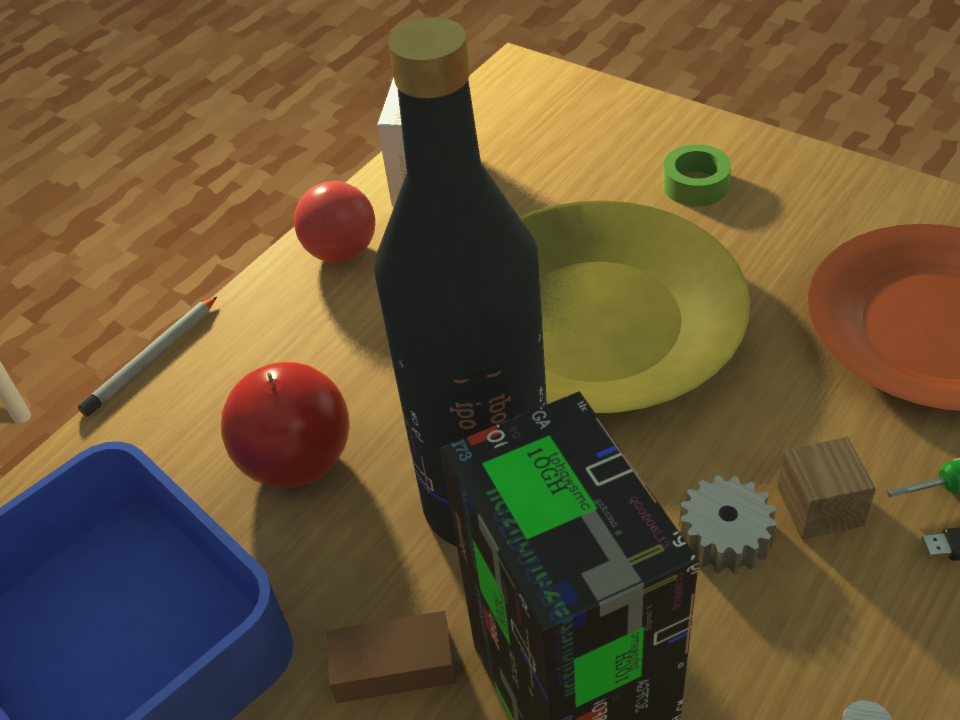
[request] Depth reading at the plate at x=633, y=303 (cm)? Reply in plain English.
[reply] From the lens, the plate at x=633, y=303 is about 74.3 cm away.
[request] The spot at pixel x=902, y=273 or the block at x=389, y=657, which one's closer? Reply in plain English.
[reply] Of the block at x=389, y=657 and the spot at pixel x=902, y=273, the one in front from the camera's view is the block at x=389, y=657.
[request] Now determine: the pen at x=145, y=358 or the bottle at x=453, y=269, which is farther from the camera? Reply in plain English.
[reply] From the camera's viewpoint, the farther of the pen at x=145, y=358 and the bottle at x=453, y=269 is the pen.
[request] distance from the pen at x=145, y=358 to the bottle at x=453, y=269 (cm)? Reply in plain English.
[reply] Going straight from the pen at x=145, y=358 to the bottle at x=453, y=269 covers 33.5 cm.
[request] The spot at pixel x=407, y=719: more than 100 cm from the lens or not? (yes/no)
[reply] no
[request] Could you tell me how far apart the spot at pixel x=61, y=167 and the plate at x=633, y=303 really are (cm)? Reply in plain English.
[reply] The plate at x=633, y=303 lies at a distance from the spot at pixel x=61, y=167 of about 179.2 cm.
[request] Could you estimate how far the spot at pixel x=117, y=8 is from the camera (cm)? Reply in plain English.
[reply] The distance between the lens and the spot at pixel x=117, y=8 is 264.3 cm.
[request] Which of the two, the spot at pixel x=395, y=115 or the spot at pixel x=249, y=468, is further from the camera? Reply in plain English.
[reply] Of the two, the spot at pixel x=395, y=115 and the spot at pixel x=249, y=468, the farther is the spot at pixel x=395, y=115.
